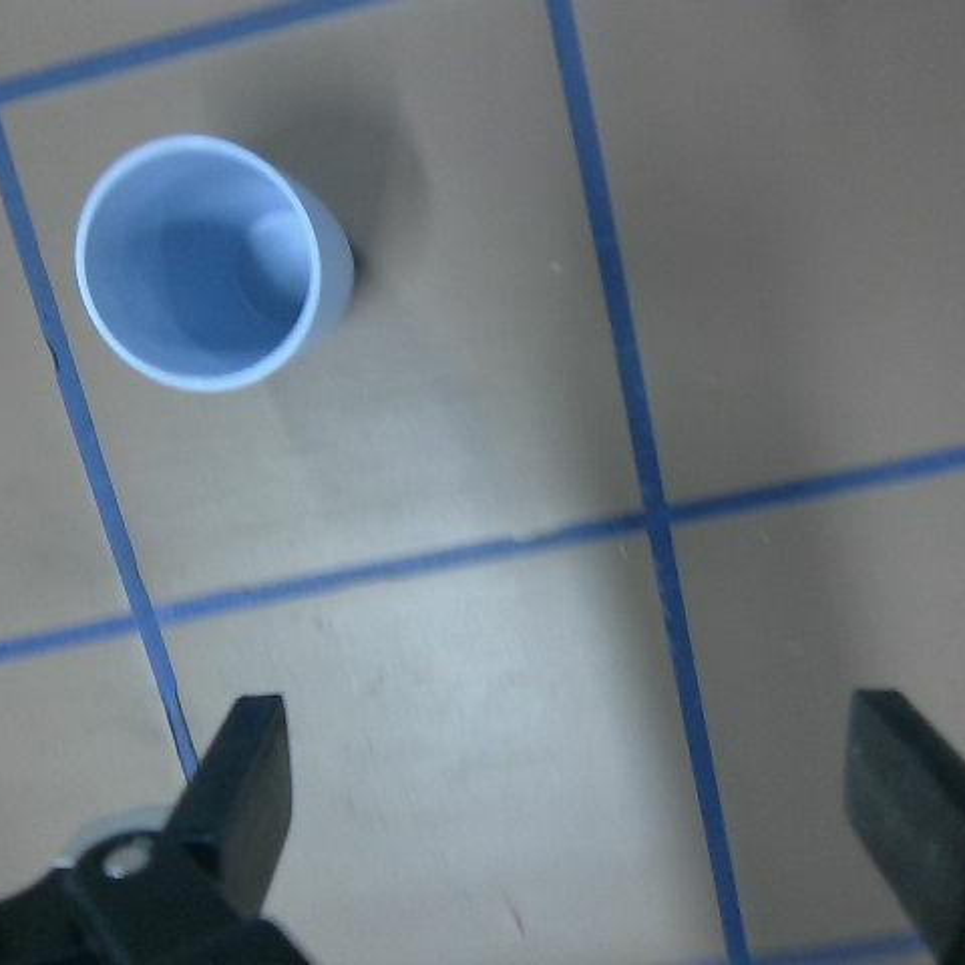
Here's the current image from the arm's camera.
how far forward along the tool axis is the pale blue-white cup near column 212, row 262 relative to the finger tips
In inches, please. 9 in
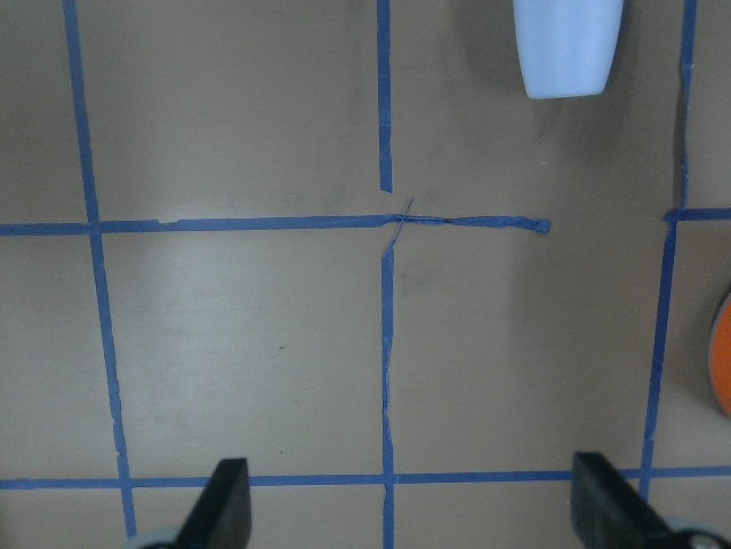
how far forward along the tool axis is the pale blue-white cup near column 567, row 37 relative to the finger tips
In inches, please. 9 in
